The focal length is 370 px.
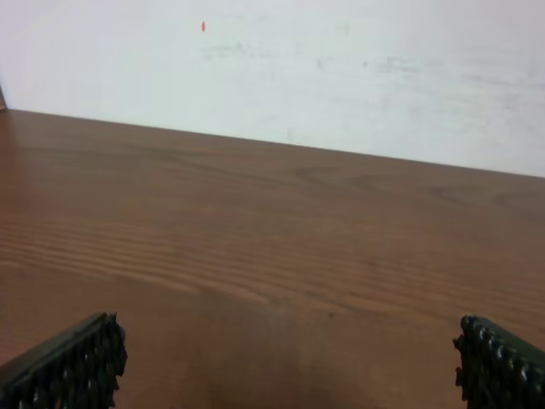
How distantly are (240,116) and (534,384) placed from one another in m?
0.569

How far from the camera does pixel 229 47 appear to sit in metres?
0.548

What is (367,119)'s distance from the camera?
1.877ft

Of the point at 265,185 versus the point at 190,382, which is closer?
the point at 190,382

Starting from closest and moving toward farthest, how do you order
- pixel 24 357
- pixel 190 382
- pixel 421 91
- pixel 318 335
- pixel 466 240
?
pixel 24 357 → pixel 190 382 → pixel 318 335 → pixel 466 240 → pixel 421 91

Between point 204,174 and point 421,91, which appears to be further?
point 421,91

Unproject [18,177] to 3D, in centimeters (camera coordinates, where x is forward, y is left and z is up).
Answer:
(46.8, 30.7, 3.2)

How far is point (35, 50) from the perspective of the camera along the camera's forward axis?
1.965 feet

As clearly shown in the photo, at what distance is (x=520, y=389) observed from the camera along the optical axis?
73 millimetres

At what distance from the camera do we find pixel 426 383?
258 millimetres

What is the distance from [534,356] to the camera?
70mm

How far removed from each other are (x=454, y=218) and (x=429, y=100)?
19.9 centimetres

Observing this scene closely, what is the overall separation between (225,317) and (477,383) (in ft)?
0.767

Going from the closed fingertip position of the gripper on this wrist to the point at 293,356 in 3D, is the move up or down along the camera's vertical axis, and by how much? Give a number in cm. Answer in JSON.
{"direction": "down", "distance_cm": 7.9}

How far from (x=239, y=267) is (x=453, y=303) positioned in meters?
0.202

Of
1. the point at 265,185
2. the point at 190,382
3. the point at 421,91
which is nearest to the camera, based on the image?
the point at 190,382

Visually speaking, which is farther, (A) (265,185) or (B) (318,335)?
(A) (265,185)

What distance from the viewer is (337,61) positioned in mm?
534

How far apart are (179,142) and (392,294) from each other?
1.314 ft

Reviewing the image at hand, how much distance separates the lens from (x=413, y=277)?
1.161 ft

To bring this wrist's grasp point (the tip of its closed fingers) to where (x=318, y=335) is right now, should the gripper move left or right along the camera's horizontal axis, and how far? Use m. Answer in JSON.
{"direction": "right", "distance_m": 0.031}

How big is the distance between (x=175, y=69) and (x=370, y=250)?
40.7 cm

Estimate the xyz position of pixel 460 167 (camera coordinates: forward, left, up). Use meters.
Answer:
(0.584, -0.309, 0.061)

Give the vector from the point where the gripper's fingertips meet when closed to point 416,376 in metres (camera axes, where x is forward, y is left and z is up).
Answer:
(0.168, -0.099, -0.092)

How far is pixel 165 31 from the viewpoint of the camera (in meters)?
0.551

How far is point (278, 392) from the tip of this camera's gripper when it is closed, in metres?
0.180

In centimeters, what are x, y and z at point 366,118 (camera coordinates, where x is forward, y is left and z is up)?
(57.1, -14.8, 13.5)
